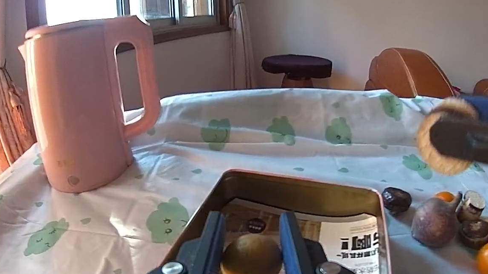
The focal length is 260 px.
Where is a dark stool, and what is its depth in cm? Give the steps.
Location: (296, 66)
Endpoints: (264, 71), (332, 71)
Size in the image = 332 - 264 = 68 px
Real size: about 55.3 cm
Depth = focal length * real size / size in the image = 260 * 55.3 / 68 = 211.4 cm
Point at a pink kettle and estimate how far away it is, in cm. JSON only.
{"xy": [85, 106], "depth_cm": 26.3}
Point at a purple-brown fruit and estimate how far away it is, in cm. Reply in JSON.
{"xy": [435, 223], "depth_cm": 18.6}
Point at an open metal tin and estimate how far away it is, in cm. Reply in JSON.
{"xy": [301, 180], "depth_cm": 23.4}
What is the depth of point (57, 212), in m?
0.245
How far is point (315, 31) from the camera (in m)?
2.207
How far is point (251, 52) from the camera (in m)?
2.269
